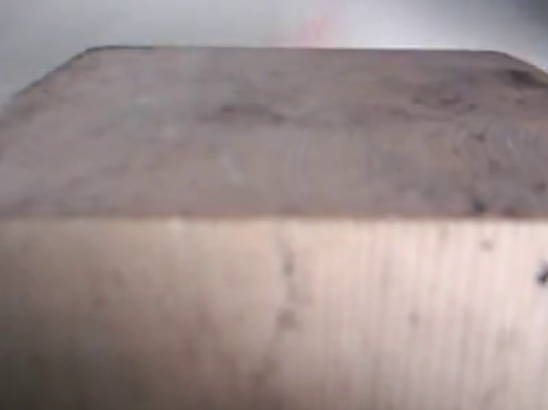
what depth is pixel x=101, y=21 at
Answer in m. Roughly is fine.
0.19 meters.

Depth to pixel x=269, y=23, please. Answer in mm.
Approximately 186 millimeters.

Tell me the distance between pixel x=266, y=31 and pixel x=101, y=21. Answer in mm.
45 millimeters

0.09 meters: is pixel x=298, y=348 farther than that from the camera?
no

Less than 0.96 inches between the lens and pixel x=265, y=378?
no

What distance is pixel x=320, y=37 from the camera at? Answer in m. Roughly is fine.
0.19 meters, roughly.

